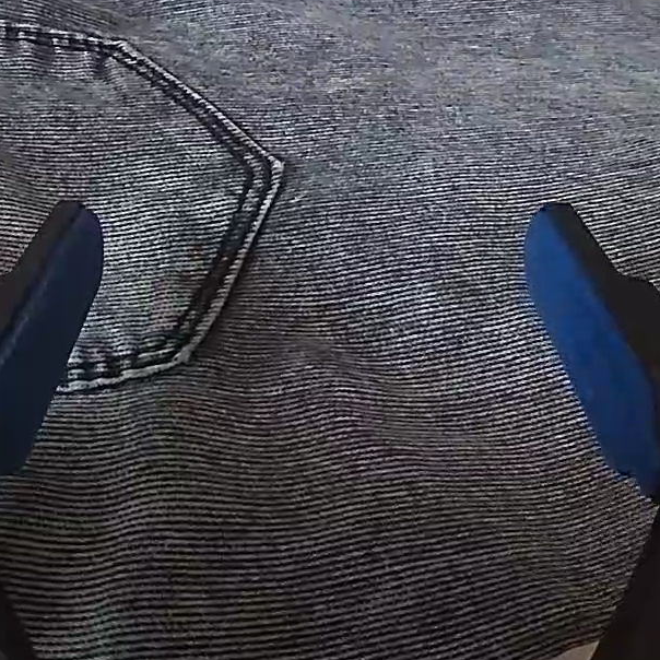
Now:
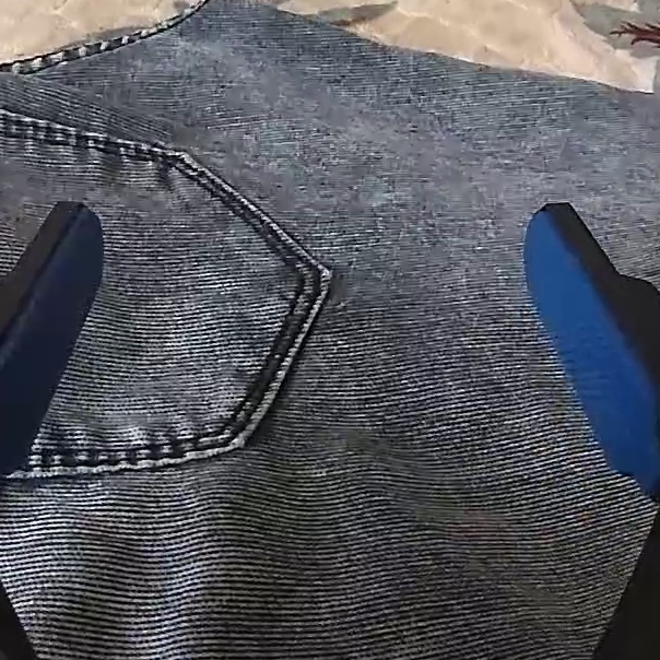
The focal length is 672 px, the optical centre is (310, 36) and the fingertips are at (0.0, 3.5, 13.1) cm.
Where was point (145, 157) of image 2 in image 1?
[80, 48]
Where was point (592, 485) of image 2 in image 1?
[582, 400]
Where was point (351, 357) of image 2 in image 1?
[307, 258]
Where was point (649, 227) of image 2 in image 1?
[631, 117]
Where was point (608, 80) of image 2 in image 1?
out of view
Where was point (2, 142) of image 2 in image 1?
out of view
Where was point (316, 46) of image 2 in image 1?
out of view
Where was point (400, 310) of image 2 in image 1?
[361, 205]
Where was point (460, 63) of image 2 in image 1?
out of view
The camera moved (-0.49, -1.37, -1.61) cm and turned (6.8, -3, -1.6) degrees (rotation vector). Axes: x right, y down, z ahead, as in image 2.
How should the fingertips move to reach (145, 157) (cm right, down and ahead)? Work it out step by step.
Same point in image 1: (80, 48)
Lens distortion: too large to triangulate
Depth ≈ 19.5 cm
Right of the camera = (x - centre x) × depth / focal length = (145 - 310) × 19.5 / 672 = -4.8 cm
Down from the camera = (y - centre y) × depth / focal length = (157 - 36) × 19.5 / 672 = 3.5 cm
From the fingertips = (right, down, depth) - fingertips = (-4.8, 3.5, 19.5) - (0.0, 3.5, 13.1) = (-4.8, 0.0, 6.4) cm
Is that point where the fingertips would close? no
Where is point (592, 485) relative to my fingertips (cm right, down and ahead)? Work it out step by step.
Same point in image 1: (582, 400)
Lens distortion: too large to triangulate
Depth ≈ 12.1 cm
Right of the camera ≈ 6.6 cm
Down from the camera ≈ 10.5 cm
From the fingertips = (right, down, depth) - fingertips = (6.6, 10.5, 12.1) - (0.0, 3.5, 13.1) = (6.6, 7.0, -1.0) cm
Is that point where the fingertips would close? no
